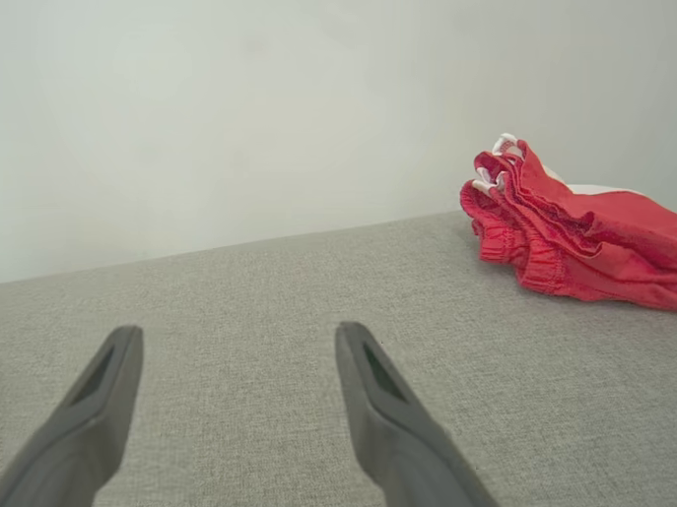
1. Range to pixel column 277, row 168 in cm? Just the number.
56.7
2. What's the straight distance from pixel column 159, row 383 over to pixel column 281, row 35 in cm? Just the number.
40.4
3. So how far is pixel column 277, row 168 from pixel column 1, row 362 in cm? Just the number.
37.2
4. pixel column 159, row 383 vs pixel column 263, row 442, which is further away
pixel column 159, row 383
5. Which object lies further away from the lens, pixel column 31, row 161 or pixel column 1, row 362?
pixel column 31, row 161
6. I'd like to know which is nearer the camera: pixel column 632, row 291 or pixel column 281, row 35.
pixel column 632, row 291
7. Between pixel column 632, row 291 and pixel column 263, row 442, what's the distance in cm? Just the number.
22.0
